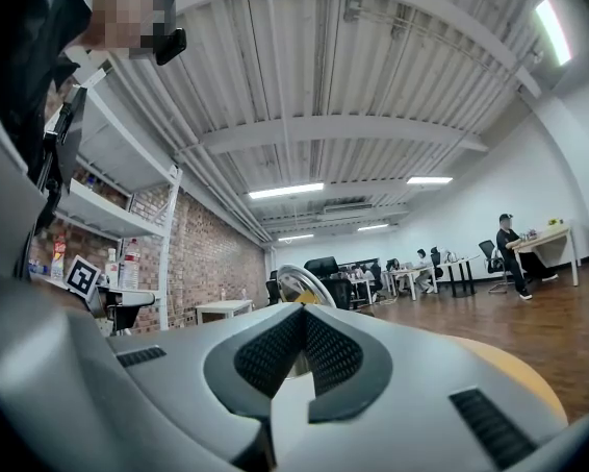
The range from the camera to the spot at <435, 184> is 304.4 centimetres.
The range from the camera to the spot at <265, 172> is 270.3 centimetres.
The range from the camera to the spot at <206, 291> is 230.7 centimetres.
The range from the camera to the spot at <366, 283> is 387.9 centimetres.
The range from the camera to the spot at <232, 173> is 261.5 centimetres.
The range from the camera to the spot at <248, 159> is 235.9 centimetres.
